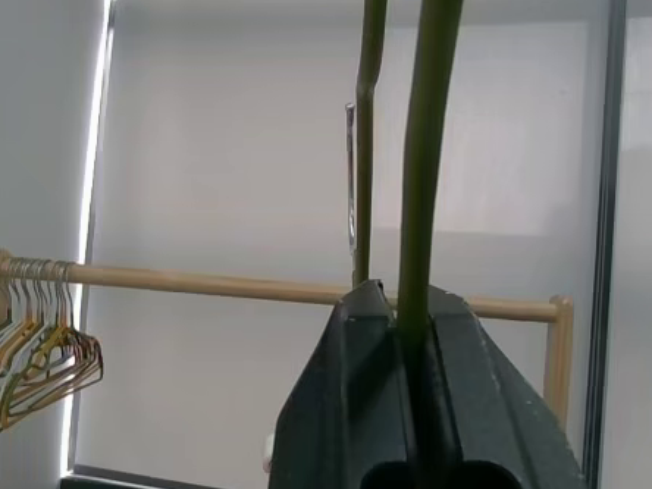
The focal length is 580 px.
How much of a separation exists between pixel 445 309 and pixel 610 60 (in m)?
1.30

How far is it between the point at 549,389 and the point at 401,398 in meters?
0.70

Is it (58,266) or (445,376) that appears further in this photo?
(58,266)

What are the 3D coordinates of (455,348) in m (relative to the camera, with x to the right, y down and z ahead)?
(0.016, 0.013, 0.071)

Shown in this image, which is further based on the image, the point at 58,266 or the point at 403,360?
the point at 58,266

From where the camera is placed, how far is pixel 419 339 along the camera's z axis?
0.245 feet

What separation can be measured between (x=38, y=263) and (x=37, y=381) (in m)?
0.16

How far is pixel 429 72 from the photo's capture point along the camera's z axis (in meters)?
0.06

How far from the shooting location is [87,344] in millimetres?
872

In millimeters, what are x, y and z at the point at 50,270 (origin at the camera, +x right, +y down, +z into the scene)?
(-378, 37, 794)

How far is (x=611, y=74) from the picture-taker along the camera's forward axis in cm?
116.8

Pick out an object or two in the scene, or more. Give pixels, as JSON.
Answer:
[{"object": "wire", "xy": [423, 137]}]

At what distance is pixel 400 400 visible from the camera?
2.53 inches

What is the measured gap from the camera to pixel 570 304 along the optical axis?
0.70 metres

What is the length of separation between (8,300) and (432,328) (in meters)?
0.86

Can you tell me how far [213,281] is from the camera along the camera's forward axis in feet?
2.60

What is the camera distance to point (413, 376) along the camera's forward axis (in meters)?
0.07
